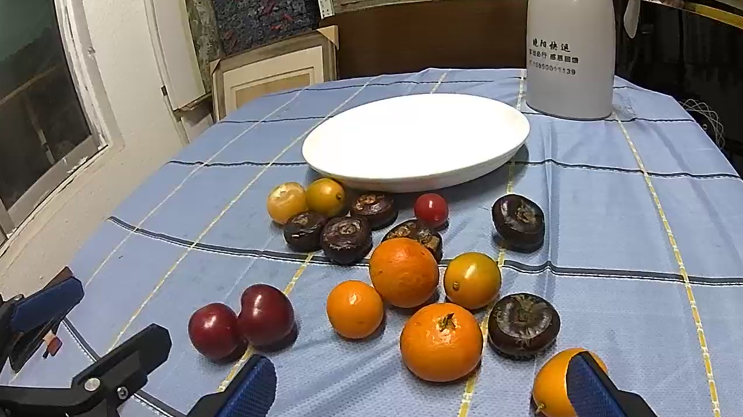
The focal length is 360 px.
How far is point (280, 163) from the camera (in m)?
0.443
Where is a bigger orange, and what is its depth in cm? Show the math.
Location: (402, 266)
Edges: (380, 294), (426, 249)
Size in pixels = sqrt((426 - 380)^2 + (294 - 249)^2) = 64 px
Real size ≈ 4.1 cm
Distance from the camera = focal length * real size / size in pixels = 360 * 4.1 / 64 = 23.1 cm
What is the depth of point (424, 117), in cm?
46.8
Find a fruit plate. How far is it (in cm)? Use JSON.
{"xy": [412, 143], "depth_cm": 41.7}
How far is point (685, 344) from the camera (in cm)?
18.4
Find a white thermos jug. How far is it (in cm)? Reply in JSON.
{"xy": [570, 11], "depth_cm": 36.4}
